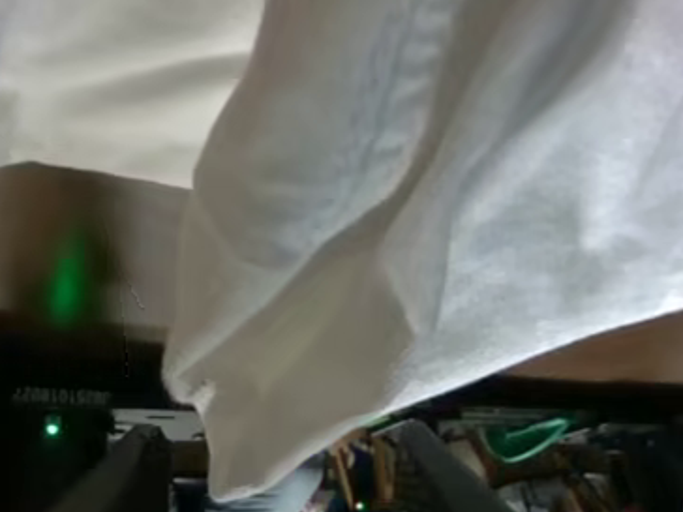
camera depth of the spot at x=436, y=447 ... 0.08 m
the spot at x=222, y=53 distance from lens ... 0.14 m
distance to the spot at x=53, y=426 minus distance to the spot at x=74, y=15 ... 0.16 m
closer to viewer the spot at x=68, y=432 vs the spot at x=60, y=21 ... the spot at x=60, y=21
